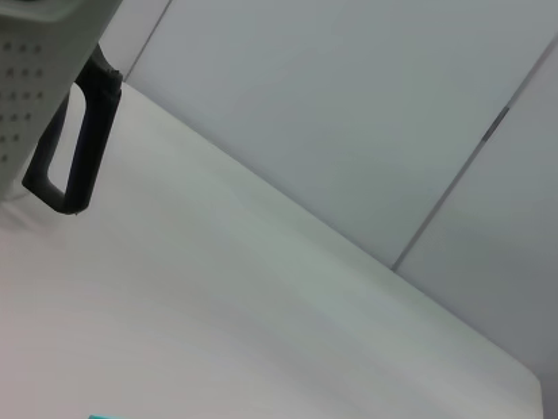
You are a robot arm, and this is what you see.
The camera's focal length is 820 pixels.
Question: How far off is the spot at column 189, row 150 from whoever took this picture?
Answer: 86.4 centimetres

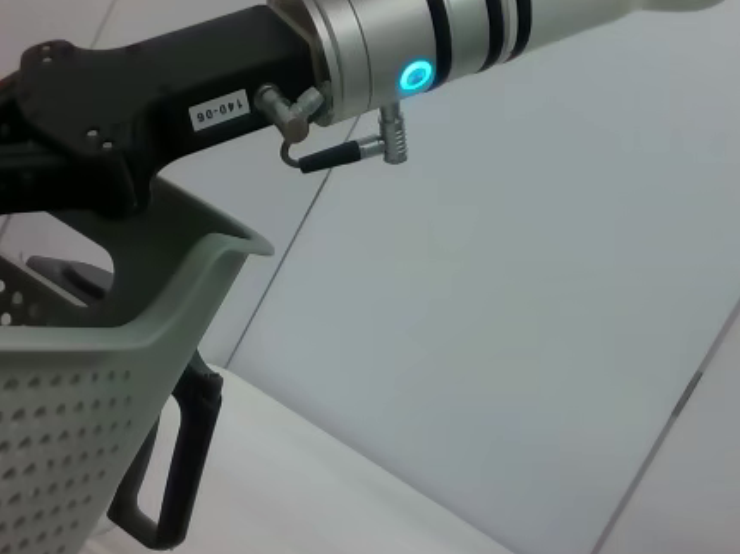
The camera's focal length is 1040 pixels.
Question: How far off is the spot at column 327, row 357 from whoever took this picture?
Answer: 100.0 centimetres

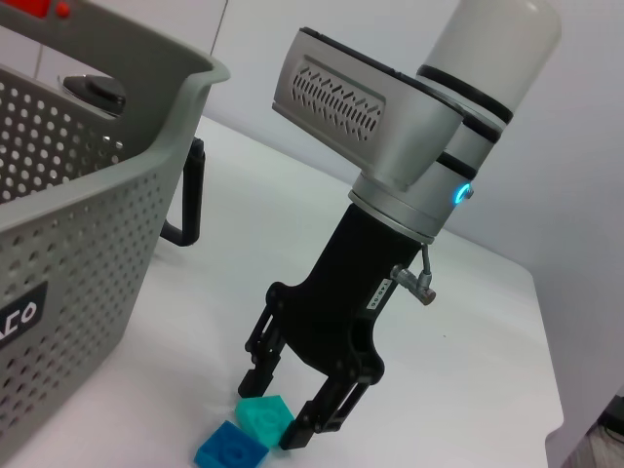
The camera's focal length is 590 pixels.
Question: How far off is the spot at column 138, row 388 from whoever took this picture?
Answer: 36.6 centimetres

